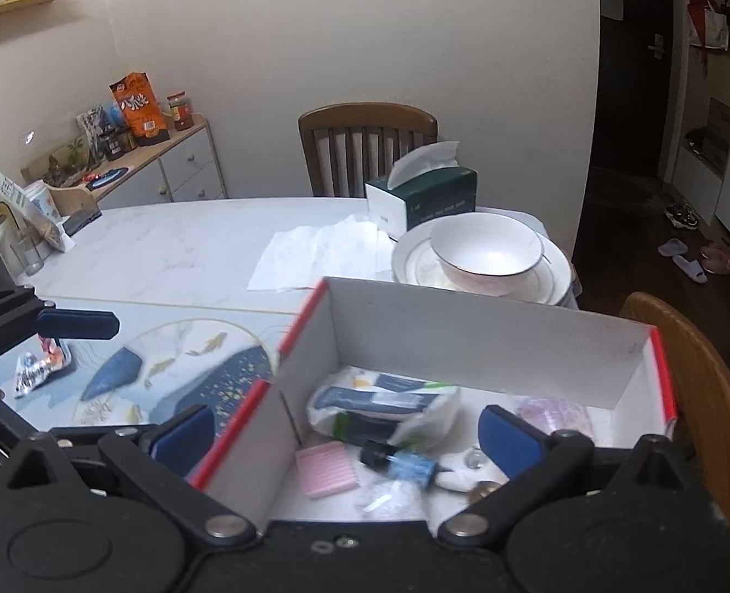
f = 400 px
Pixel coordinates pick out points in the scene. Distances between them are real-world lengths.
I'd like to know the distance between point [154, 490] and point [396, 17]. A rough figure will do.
Roughly 126 cm.

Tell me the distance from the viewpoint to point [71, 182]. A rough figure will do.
Roughly 96 cm.

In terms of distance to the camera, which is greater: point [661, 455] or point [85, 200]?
Point [85, 200].

